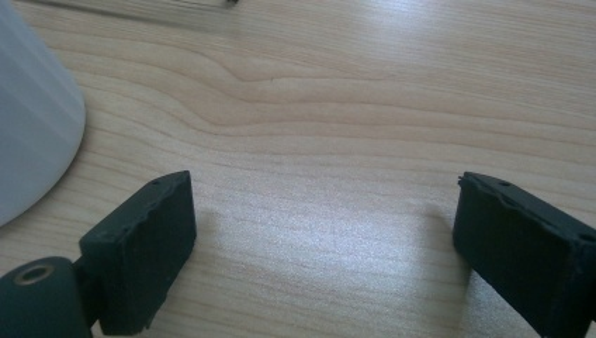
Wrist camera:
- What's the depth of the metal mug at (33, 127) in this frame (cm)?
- Approximately 9.2 cm
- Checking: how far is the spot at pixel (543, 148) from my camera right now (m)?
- Approximately 0.118 m
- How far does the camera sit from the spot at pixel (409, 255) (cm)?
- Approximately 9.9 cm
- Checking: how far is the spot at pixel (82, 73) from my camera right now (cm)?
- Approximately 13.6 cm
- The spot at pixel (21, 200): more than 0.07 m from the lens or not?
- Yes
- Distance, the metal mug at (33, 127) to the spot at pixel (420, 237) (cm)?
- Approximately 12.7 cm
